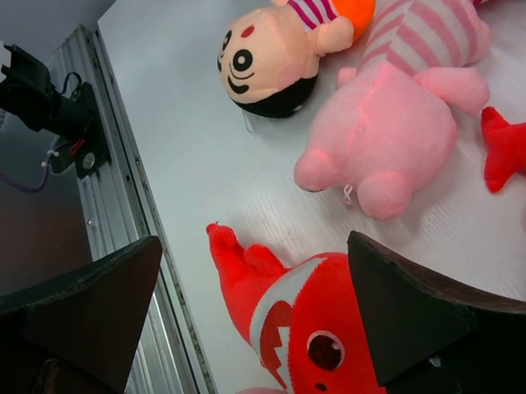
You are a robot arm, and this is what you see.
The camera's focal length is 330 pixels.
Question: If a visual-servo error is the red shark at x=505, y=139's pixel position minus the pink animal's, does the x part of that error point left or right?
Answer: right

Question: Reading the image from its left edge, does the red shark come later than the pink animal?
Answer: yes

